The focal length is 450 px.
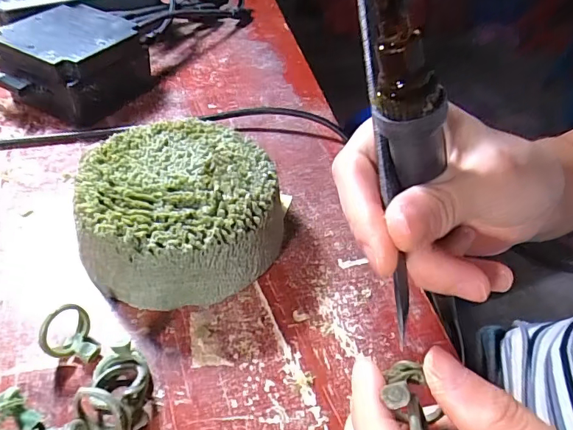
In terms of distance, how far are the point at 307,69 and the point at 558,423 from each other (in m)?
0.338

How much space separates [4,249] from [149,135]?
0.323 ft

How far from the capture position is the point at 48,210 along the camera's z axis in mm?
259

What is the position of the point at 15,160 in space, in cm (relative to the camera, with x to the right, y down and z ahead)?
(-17.5, -3.5, 28.8)

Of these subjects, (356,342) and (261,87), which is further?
(261,87)

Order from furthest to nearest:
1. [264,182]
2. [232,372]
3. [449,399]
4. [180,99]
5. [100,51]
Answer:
[180,99] > [100,51] > [264,182] > [232,372] > [449,399]

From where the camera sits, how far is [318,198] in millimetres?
286

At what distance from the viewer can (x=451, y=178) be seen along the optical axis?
158 mm

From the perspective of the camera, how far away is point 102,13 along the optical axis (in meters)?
0.340

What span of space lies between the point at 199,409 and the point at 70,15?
29.8 centimetres

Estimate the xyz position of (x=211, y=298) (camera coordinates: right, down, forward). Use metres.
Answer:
(-0.037, 0.042, 0.221)

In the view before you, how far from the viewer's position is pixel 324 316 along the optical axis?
0.225m

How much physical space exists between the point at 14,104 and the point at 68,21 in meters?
0.072

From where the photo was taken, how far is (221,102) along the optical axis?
14.04 inches

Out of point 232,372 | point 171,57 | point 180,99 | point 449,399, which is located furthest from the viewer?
point 171,57

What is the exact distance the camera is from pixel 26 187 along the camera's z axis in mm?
273

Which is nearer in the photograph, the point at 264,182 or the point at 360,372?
the point at 360,372

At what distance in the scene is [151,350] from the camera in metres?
0.205

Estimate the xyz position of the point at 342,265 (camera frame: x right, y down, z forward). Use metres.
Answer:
(0.032, 0.028, 0.250)

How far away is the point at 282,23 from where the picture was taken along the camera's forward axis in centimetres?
46.7

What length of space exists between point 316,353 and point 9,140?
0.252 metres

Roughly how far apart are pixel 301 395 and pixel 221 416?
0.036 metres

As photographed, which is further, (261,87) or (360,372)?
(261,87)
